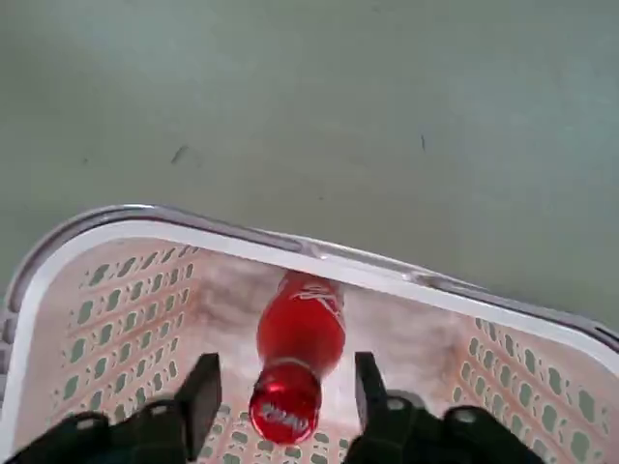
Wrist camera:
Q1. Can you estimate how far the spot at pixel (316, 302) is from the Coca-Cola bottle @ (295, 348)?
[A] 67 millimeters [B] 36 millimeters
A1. [B]

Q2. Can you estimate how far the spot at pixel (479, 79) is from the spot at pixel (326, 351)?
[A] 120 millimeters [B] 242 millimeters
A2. [B]

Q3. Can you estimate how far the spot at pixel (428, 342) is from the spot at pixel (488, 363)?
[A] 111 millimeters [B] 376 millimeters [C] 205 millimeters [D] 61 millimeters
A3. [D]

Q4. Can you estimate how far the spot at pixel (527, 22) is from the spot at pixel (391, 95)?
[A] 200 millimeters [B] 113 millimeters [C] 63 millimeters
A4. [B]

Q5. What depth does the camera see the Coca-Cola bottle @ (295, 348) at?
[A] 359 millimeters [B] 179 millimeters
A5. [B]

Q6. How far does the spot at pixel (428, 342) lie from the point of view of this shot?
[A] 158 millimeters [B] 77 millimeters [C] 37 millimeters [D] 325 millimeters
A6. [D]

